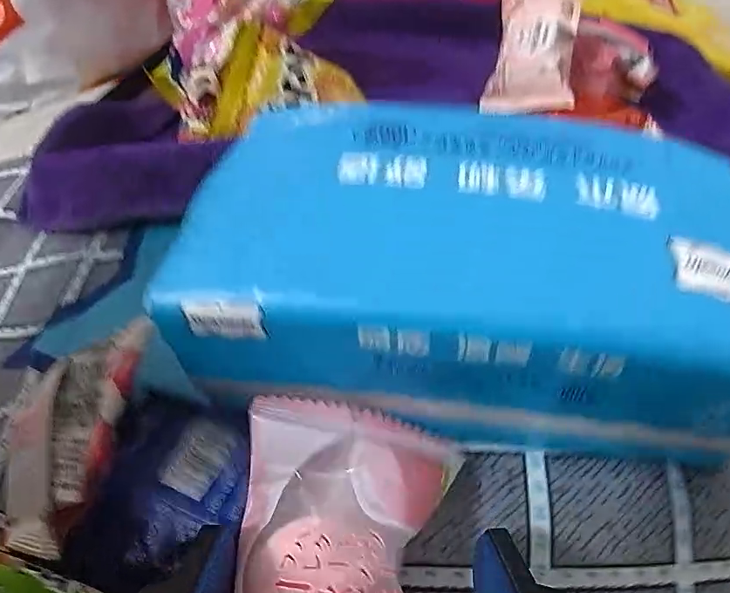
- At what distance from the camera does the surface at (126, 51) appear? Give it in centimetres. Number only.
= 36.7
- How much distance separates the camera from the surface at (81, 127)? Give it in centimetres. Number only.
= 23.5
- How far would I have to move to get from the surface at (167, 376) to the surface at (81, 127) in a straight line? Give it in centimetres. Number only.
= 17.0
- As seen in the photo, which lies farther from the camera: the surface at (372, 184) or the surface at (508, 95)?
= surface at (508, 95)
- I want to know how far the surface at (167, 376) is from the camera. Give it in centimetres. Number only.
= 13.9
- Which has the lower depth value, the surface at (618, 207) or the surface at (508, 451)?
= surface at (618, 207)
